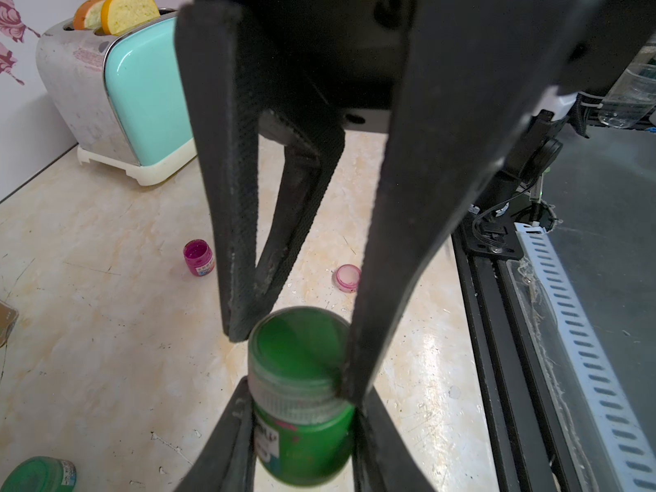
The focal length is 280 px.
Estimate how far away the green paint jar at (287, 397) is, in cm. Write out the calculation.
Actual size ≈ 2.3 cm
Endpoints: (252, 400), (337, 393)
Size in pixels = √((337 - 252)² + (400 - 393)²) = 85 px
Distance = focal length · actual size / size in pixels = 280 · 2.3 / 85 = 7.6 cm
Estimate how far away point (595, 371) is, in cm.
27.8
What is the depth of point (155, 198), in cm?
44.9
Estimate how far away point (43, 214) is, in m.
0.428
